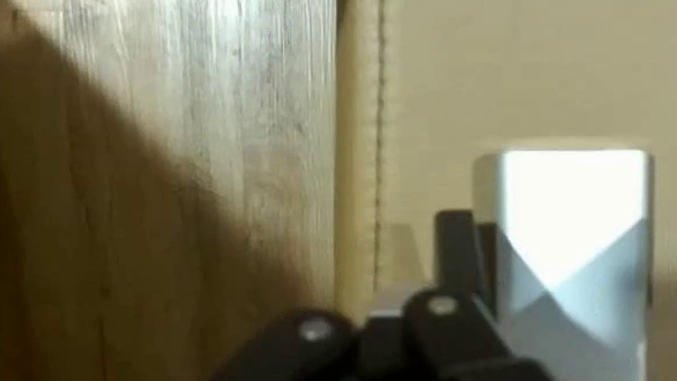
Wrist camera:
Compute the depth of the small white rectangular block @ <586, 293> in camera coordinates. A rough figure will do.
The depth of the small white rectangular block @ <586, 293> is 164mm.
Between the spot at <558, 345> and the spot at <307, 72>, which is at greater depth?
As for the spot at <558, 345> and the spot at <307, 72>, the farther away is the spot at <307, 72>.
depth of the spot at <95, 8> relative to the spot at <507, 120>, how much more
A rough figure will do.
Measured from the camera, the spot at <95, 8> sits behind the spot at <507, 120> by 733mm.
depth of the spot at <626, 320>
A rough figure will do.
In camera coordinates, the spot at <626, 320> has a depth of 164mm.
What is the distance between the camera and the spot at <642, 308>? A rough figure will do.
The distance between the camera and the spot at <642, 308> comes out to 165mm.
I want to know how far the spot at <638, 73> is from the camera. A rough figure will do.
The spot at <638, 73> lies at roughly 176mm from the camera.
